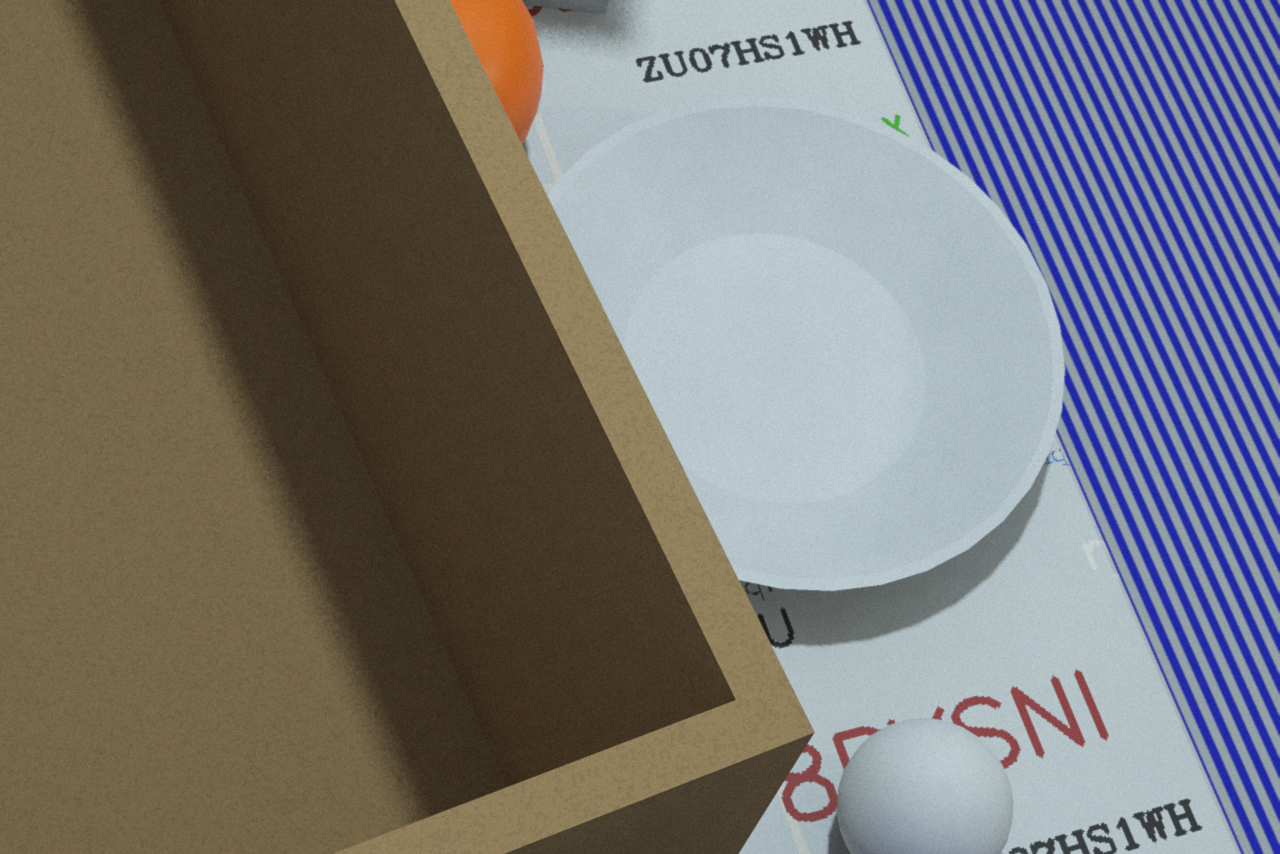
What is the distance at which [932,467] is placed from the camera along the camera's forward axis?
0.616 meters

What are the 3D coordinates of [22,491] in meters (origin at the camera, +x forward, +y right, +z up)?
(0.581, -0.145, -0.015)

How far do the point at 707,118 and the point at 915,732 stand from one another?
0.178m

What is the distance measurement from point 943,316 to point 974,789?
0.469 ft

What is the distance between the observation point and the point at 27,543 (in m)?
0.575

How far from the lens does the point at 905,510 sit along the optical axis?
607 mm

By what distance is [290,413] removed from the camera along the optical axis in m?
0.601

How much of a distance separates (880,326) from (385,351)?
15.2 centimetres

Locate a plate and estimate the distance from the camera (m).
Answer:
[821,333], 0.635 m

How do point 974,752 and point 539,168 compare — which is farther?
point 539,168

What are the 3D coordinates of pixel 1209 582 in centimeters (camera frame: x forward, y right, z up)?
(171.1, 39.4, -10.8)

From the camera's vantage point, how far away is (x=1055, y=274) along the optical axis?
1.811 m

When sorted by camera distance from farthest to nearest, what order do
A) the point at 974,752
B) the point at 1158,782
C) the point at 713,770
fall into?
1. the point at 1158,782
2. the point at 974,752
3. the point at 713,770

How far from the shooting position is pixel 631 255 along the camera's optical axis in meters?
0.632

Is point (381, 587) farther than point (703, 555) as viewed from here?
Yes

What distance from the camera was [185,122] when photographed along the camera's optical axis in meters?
0.635

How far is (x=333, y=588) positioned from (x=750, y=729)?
0.202 metres

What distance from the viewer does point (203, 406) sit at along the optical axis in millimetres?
598
